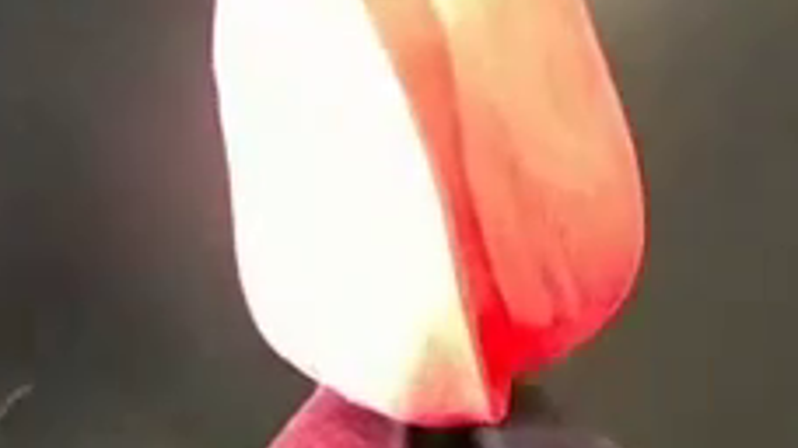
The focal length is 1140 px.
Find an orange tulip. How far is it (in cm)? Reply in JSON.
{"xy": [435, 180], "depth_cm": 7.3}
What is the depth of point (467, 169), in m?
0.076
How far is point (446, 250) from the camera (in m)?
0.074
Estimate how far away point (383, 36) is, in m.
0.073
